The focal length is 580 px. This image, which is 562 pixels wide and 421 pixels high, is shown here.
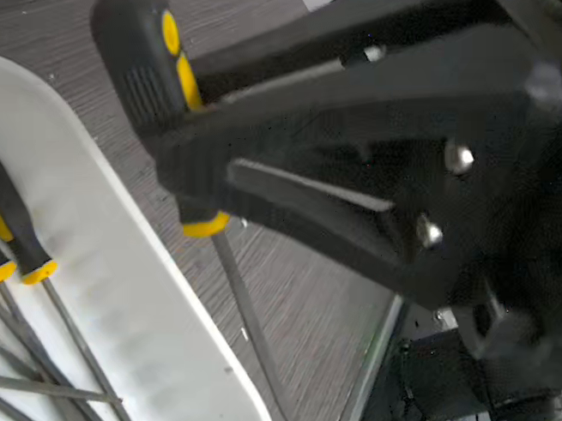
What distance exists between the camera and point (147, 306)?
288 millimetres

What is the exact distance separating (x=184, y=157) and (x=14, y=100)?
0.537 feet

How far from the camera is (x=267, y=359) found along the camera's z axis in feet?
1.303

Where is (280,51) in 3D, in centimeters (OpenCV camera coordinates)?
(0.0, -3.4, 12.7)

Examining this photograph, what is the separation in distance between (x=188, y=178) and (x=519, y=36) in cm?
7.4

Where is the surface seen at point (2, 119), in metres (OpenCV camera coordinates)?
(-0.126, -0.040, 0.258)

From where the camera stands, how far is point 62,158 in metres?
0.263

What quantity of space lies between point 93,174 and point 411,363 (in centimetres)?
32.8

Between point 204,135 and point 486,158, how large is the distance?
0.190 feet

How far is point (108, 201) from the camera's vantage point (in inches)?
10.52

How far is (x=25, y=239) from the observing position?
0.899 ft

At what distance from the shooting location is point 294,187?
13.4 cm

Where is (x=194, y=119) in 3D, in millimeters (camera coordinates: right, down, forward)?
(-18, -19, 122)

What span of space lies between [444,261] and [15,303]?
213mm

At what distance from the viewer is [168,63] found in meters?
0.117

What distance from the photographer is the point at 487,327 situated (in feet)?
0.448

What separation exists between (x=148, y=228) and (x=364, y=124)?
6.97 inches

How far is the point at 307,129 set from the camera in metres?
0.117
